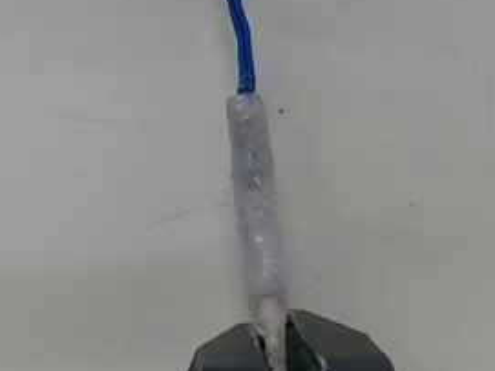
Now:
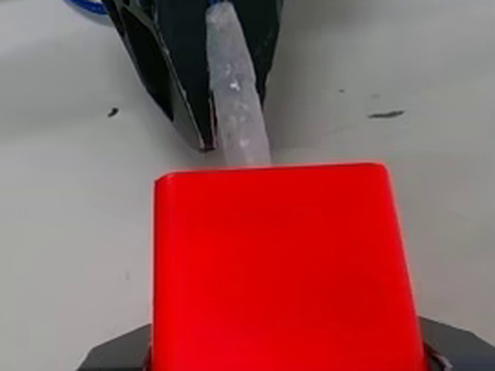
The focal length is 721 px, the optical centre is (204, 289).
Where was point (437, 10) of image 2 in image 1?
out of view
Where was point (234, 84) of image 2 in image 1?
moved
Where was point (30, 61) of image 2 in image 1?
out of view
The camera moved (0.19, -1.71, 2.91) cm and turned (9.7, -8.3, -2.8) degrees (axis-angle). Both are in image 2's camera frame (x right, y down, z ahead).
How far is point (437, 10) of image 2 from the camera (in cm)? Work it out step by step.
In image 1: out of view, so can't triangulate
Estimated depth ~ 13.2 cm
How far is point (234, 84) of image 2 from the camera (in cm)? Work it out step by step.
In image 1: it moved, so can't triangulate
Estimated depth ~ 10.2 cm
